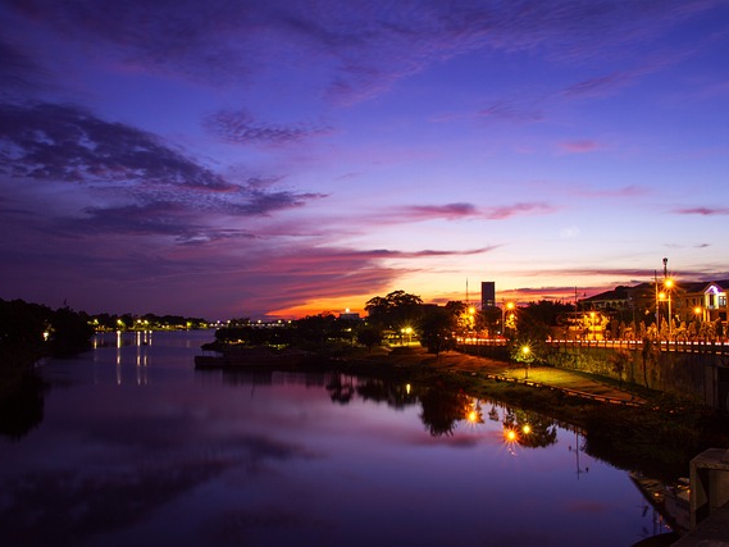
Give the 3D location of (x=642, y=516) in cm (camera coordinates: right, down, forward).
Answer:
(1091, 956, 2580)

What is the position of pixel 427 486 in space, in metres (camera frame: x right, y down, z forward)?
(3.09, 10.49, 32.19)

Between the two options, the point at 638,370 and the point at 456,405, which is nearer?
the point at 638,370

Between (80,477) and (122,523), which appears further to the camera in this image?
(80,477)

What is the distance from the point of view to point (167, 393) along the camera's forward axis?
74.7 metres

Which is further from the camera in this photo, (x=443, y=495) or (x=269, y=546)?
(x=443, y=495)

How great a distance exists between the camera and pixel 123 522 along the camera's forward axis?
26349 millimetres

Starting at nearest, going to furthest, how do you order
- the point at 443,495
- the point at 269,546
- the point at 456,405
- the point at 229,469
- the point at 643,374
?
the point at 269,546 → the point at 443,495 → the point at 229,469 → the point at 643,374 → the point at 456,405

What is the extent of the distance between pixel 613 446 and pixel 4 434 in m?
39.4

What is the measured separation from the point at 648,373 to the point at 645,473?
1993cm

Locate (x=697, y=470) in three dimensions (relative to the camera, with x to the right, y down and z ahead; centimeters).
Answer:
(371, 220, 734)

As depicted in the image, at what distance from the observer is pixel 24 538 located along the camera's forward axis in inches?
956

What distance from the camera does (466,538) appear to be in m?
24.1

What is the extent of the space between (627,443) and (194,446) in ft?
87.6

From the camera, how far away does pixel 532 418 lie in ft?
165

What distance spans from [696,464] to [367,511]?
879 inches

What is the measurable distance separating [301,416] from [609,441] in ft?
92.9

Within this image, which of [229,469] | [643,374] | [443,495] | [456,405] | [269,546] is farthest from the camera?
[456,405]

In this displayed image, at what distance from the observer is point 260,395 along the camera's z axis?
75.5 metres

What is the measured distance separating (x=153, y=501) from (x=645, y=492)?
70.9 feet

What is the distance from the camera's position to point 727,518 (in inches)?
248

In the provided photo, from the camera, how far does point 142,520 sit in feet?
87.1

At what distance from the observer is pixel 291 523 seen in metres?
26.4
